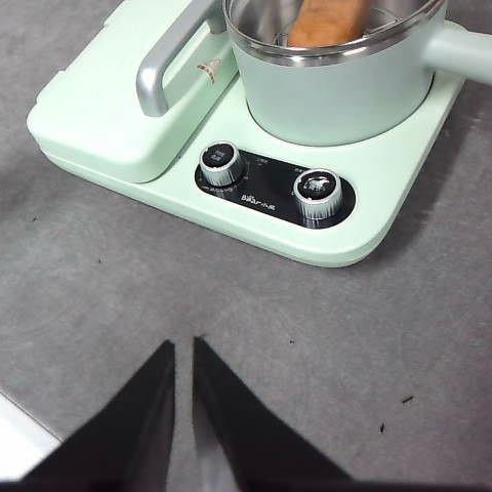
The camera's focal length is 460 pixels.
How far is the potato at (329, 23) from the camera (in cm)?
31.1
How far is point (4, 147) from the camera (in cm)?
58.9
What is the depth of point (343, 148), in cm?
36.5
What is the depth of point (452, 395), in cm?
30.4
